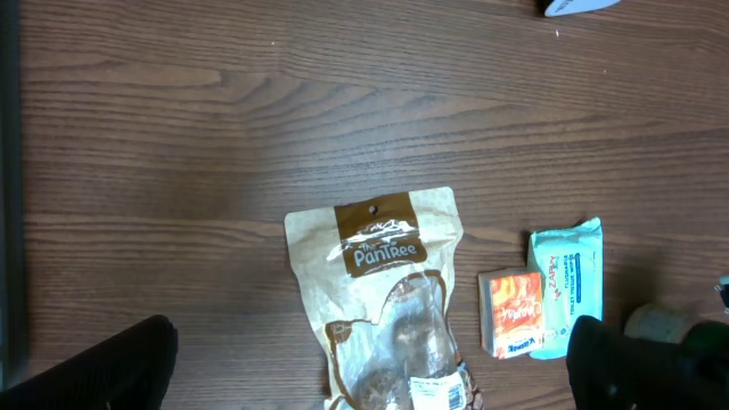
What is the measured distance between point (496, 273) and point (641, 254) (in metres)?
0.178

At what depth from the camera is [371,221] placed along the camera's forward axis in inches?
12.49

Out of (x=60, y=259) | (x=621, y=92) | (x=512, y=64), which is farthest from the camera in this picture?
(x=621, y=92)

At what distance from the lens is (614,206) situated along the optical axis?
381mm

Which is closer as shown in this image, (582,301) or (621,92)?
(582,301)

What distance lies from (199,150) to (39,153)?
0.115 metres

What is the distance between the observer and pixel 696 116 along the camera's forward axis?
39.7 centimetres

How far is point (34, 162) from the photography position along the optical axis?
278 mm

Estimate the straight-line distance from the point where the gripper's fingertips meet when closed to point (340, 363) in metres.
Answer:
0.246

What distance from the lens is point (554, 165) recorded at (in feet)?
1.199

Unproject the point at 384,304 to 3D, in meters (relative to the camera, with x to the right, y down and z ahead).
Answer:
(0.016, 0.084, 0.315)

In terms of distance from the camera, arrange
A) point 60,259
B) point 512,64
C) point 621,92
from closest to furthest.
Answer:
point 60,259 → point 512,64 → point 621,92

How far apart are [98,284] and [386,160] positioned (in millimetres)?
256

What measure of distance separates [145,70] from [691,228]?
0.560m

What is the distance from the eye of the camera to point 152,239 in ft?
0.974

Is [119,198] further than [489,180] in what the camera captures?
No

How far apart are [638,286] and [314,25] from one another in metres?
0.419

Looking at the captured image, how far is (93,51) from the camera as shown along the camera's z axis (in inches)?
11.14

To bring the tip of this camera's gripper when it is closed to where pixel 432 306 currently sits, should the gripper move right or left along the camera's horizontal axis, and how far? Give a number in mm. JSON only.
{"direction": "right", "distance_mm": 60}

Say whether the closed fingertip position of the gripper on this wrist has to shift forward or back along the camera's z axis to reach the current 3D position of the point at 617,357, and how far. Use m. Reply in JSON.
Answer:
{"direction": "back", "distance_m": 0.023}

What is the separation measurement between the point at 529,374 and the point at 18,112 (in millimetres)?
498

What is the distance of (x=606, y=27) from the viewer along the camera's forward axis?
371mm

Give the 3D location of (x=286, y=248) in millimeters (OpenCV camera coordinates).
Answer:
(-68, 37, 317)

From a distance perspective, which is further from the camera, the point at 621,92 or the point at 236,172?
the point at 621,92

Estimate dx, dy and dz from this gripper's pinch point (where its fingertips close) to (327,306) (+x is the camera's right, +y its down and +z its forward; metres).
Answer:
(-0.031, 0.051, 0.217)

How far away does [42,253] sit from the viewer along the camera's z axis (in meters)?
0.282

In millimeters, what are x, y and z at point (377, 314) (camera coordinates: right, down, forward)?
(10, 93, 317)
